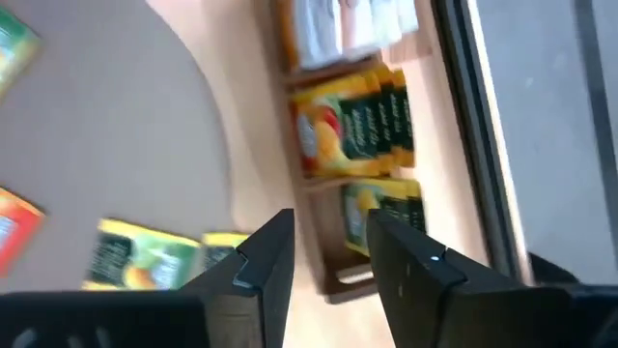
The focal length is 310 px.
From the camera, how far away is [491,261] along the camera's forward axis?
0.303m

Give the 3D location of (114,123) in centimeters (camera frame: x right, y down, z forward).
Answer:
(-14.9, -3.9, 24.1)

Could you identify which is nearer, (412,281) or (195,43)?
(412,281)

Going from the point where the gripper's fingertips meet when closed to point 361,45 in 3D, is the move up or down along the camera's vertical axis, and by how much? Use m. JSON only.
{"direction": "up", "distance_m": 0.094}

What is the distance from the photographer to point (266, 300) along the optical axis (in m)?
0.062

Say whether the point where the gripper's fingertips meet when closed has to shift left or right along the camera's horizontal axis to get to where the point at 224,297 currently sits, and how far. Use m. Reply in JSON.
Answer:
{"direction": "left", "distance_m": 0.021}

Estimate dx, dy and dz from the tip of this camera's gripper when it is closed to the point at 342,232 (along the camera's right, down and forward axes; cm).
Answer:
(1.8, 2.9, 14.7)

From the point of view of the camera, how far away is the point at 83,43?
0.230m

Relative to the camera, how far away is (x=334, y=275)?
0.246 m

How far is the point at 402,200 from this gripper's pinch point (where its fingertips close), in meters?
0.100

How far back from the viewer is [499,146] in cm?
27.0

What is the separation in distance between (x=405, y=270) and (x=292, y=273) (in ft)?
0.113

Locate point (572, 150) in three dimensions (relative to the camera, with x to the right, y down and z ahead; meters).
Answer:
(1.103, -0.097, 1.290)

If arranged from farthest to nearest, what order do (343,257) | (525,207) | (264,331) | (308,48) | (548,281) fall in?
(525,207) → (548,281) → (343,257) → (308,48) → (264,331)

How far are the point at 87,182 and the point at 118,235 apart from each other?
4.8 cm

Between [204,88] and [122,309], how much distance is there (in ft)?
0.777

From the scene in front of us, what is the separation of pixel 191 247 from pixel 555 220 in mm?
1583

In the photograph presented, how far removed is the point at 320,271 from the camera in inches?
9.75

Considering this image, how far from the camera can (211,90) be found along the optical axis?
248 mm

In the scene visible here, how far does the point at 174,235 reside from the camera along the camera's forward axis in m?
0.258

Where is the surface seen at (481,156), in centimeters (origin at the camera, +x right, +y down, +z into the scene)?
(15.2, -1.5, 27.2)

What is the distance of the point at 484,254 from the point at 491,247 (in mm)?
11

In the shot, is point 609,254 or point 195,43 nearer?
point 195,43

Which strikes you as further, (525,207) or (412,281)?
(525,207)

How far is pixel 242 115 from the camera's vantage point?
25.4 cm

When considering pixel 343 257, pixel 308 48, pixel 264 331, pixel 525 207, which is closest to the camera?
pixel 264 331

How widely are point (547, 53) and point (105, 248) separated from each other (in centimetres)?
154.6
